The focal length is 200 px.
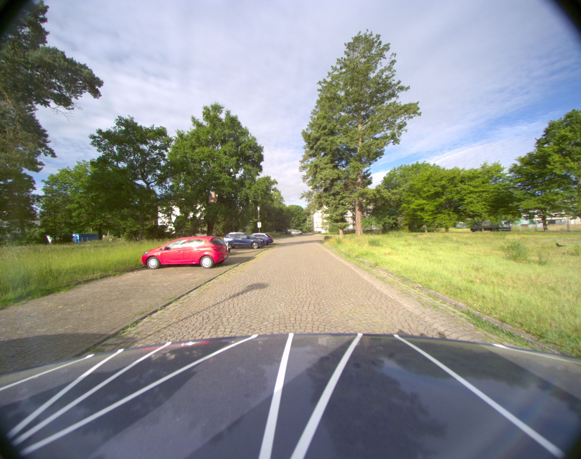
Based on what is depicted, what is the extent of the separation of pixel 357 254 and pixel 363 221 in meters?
19.7

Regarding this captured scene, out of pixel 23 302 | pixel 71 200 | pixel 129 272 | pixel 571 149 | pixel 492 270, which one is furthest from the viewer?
pixel 71 200

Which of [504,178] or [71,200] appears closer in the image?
[504,178]

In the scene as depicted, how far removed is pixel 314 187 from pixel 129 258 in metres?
26.0

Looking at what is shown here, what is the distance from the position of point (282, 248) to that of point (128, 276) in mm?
12714

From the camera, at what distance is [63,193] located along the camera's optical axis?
3811cm

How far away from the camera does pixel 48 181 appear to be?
35931 millimetres

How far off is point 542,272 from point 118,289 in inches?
536

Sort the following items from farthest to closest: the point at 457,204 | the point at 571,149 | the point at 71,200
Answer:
the point at 71,200 > the point at 457,204 > the point at 571,149

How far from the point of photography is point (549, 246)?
12.1 m

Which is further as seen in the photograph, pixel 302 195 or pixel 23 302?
pixel 302 195

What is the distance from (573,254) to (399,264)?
7.61m

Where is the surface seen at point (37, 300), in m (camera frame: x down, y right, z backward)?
(1.87, -6.97, -5.59)

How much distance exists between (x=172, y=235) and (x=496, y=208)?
51.4 metres

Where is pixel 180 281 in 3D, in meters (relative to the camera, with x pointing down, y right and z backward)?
(1.85, -4.14, -7.61)

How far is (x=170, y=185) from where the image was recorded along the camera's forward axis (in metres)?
35.2

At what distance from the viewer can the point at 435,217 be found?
119 feet

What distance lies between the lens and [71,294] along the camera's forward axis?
20.5 ft

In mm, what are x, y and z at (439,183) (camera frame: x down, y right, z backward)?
(-7466, 22686, -31360)

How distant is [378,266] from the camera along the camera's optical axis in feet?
27.3

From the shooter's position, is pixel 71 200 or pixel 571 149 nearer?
pixel 571 149

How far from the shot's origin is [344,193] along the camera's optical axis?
3096 centimetres

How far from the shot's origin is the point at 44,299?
18.9 feet
